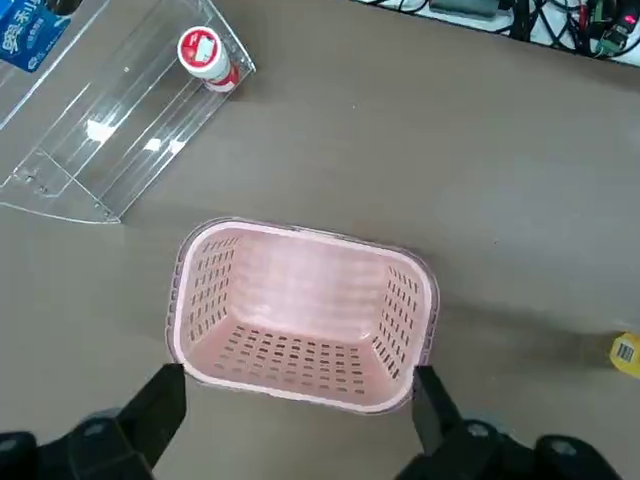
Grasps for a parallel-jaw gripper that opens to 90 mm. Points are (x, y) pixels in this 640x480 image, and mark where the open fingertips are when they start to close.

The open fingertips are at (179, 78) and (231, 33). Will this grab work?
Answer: Yes

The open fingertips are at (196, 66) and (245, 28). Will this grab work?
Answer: No

